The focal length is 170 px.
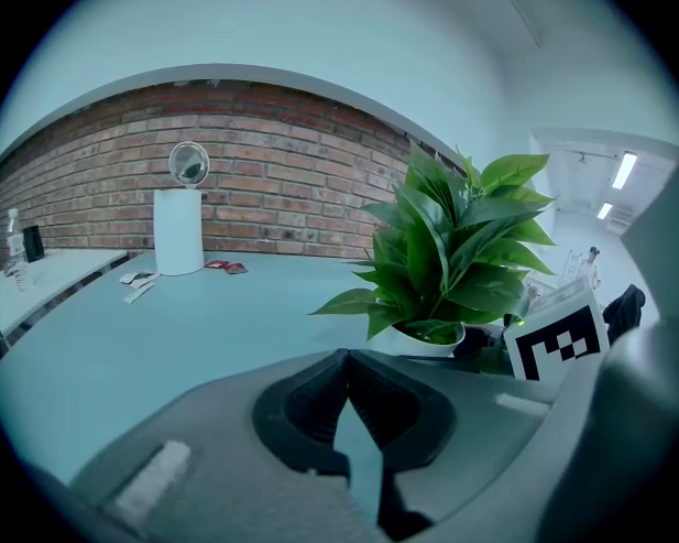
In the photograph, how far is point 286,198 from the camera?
58.4 cm

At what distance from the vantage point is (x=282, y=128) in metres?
0.481

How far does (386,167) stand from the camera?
67.6 cm

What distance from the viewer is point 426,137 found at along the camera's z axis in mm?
585

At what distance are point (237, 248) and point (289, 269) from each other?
0.850ft

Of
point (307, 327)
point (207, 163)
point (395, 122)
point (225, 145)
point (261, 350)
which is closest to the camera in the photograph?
point (261, 350)

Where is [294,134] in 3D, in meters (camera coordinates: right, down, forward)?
(-0.171, -0.510, 0.505)

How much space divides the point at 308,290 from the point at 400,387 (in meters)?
0.348

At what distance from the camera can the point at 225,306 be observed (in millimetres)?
269

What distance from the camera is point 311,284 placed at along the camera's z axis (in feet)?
1.401

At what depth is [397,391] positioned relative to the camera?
0.203 feet

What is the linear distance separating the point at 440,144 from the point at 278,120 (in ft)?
2.402

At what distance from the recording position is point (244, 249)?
0.590 m

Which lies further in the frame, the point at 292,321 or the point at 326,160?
the point at 326,160

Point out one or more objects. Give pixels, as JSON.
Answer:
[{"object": "plant", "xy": [452, 256]}]

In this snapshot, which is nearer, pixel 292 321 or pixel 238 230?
pixel 292 321

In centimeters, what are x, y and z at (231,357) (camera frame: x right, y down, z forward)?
(-13.8, 11.0, 17.7)
